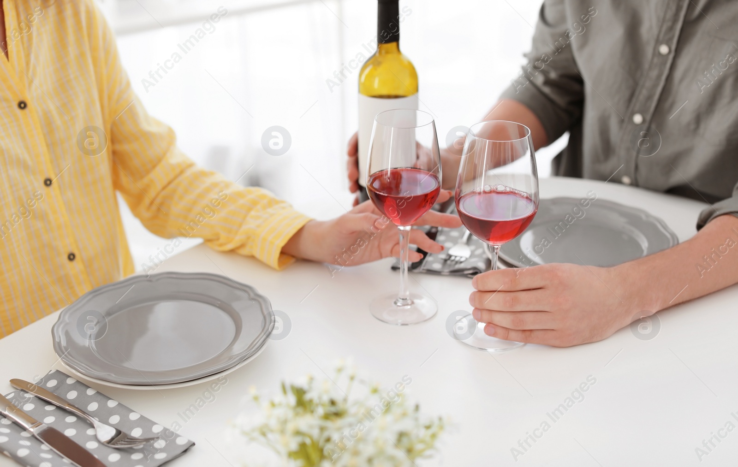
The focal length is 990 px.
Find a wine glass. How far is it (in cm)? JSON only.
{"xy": [494, 200], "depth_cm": 110.3}
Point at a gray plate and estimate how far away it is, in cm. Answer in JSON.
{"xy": [162, 328], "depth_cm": 114.2}
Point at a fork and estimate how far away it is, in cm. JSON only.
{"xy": [100, 428], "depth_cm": 97.8}
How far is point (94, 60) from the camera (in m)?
1.44
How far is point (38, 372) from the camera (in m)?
1.08
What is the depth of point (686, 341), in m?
1.13
